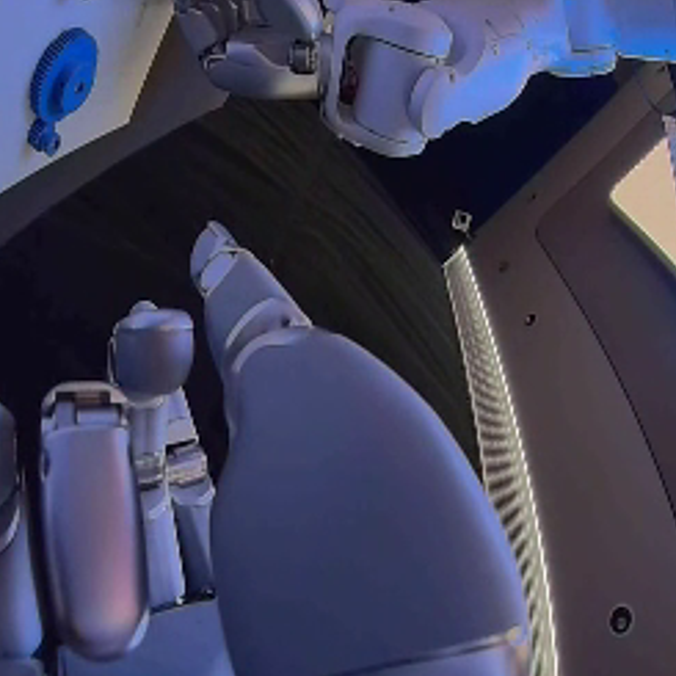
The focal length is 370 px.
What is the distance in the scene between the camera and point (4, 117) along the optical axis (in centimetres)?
16.6

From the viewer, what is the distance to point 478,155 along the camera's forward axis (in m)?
2.88

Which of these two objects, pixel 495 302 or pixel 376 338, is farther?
pixel 495 302

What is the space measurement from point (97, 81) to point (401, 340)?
63.66 inches

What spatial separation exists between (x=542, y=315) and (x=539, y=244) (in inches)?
23.48

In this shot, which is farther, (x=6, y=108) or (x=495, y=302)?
(x=495, y=302)

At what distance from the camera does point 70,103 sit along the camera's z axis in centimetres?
20.7

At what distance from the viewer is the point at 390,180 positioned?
2.77m

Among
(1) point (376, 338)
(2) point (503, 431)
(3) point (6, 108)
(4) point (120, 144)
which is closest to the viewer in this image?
(3) point (6, 108)

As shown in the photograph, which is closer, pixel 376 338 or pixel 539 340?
pixel 376 338

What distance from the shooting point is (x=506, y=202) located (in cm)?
312.5

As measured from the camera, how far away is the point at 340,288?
4.985 feet

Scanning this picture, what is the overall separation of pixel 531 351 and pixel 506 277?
63.0cm

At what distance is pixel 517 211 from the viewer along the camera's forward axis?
3007 millimetres

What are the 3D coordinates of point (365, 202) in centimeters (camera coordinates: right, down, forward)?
(18.2, -65.8, 225.9)

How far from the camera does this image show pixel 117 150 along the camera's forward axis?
1.290ft

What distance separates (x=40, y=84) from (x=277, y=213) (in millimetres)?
1235

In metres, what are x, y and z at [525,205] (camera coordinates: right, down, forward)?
(1.617, -0.899, 2.986)

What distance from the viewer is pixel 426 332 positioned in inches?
82.94

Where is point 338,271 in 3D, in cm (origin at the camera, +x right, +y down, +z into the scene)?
(0.2, -22.1, 156.9)

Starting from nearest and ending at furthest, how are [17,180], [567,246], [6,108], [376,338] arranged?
1. [6,108]
2. [17,180]
3. [376,338]
4. [567,246]

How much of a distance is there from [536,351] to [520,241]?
910mm

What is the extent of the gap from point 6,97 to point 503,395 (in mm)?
2380
